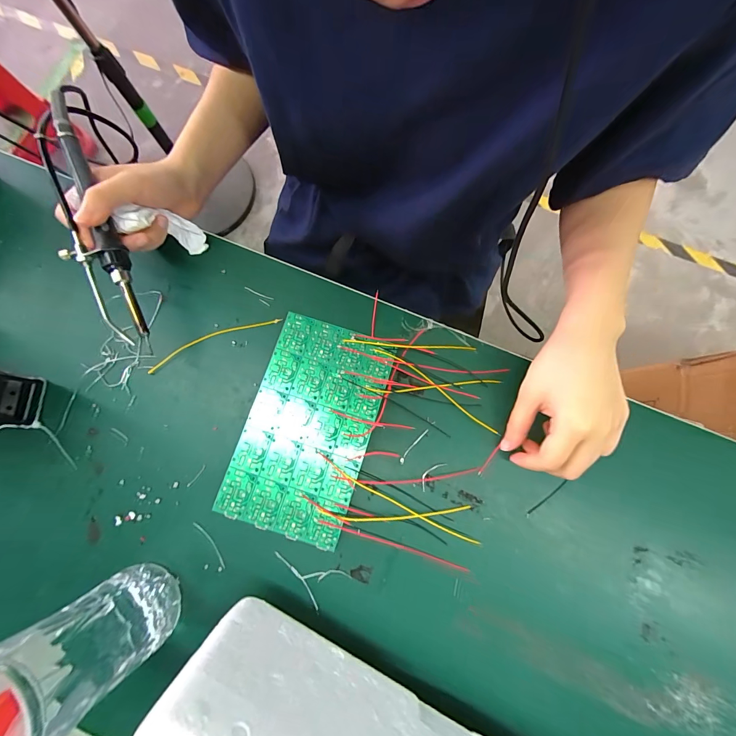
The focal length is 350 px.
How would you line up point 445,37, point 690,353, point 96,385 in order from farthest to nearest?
point 690,353
point 96,385
point 445,37

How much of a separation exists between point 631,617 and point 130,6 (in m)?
2.062

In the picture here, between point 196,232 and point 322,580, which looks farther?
point 196,232

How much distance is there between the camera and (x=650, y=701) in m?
0.271

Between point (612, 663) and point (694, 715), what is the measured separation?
0.216ft

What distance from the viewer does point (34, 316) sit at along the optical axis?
0.376 m

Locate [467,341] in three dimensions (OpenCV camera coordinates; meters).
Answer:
(0.093, -0.025, 0.323)

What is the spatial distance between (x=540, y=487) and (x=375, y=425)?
150 millimetres

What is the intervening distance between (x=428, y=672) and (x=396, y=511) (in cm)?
11.7

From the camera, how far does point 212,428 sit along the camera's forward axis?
0.304 meters

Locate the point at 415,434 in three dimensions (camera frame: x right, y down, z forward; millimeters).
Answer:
(41, 58, 306)

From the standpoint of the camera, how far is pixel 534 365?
11.03 inches

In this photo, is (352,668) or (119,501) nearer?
(352,668)

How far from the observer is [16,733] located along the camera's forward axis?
151 mm

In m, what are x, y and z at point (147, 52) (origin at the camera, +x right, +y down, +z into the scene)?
(-0.823, -1.177, 1.268)

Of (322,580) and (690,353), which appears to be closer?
(322,580)

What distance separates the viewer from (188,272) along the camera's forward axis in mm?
334

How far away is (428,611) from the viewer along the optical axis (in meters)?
0.280

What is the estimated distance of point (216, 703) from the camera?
16.7cm

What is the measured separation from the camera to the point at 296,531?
27.9 centimetres

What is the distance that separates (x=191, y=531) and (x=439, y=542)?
205mm

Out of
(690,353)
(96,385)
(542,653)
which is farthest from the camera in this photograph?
(690,353)

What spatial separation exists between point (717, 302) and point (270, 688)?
1551 millimetres
